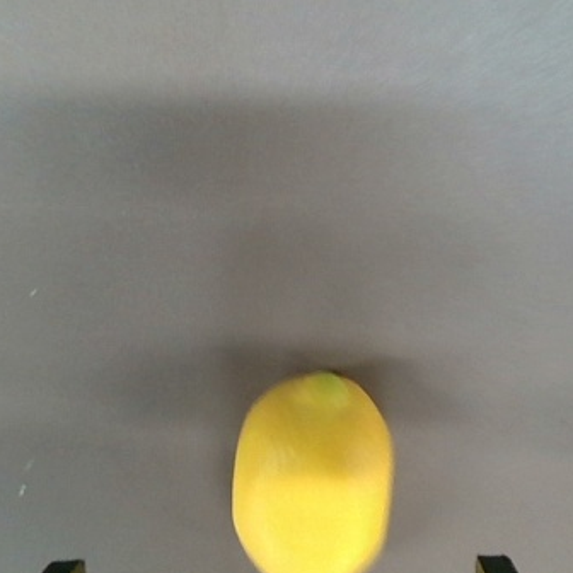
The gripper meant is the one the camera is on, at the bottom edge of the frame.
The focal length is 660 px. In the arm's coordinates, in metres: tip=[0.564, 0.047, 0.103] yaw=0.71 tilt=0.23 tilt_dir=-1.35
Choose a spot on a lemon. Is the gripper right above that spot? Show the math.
Lemon: at (314, 444)
Going straight down, the gripper lands at: (313, 437)
Error right in the image ≈ 0.000 m
Error up in the image ≈ -0.003 m
Image right, in the arm's axes = (cos(yaw), sin(yaw)) = (cos(0.71), sin(0.71)) = (0.758, 0.652)
Image up, in the arm's axes = (-sin(yaw), cos(yaw)) = (-0.652, 0.758)
Move = error right × image right + error up × image up = 0.000 × (0.758, 0.652) + (-0.003) × (-0.652, 0.758) = (0.002, -0.002) m
Goal = tip + move = (0.564, 0.047) + (0.002, -0.002) = (0.566, 0.045) m
Distance to move = √(0.002² + (-0.002)²) = 0.003 m
Lined up (within 0.02 m)? 0.003 < 0.02, so yes
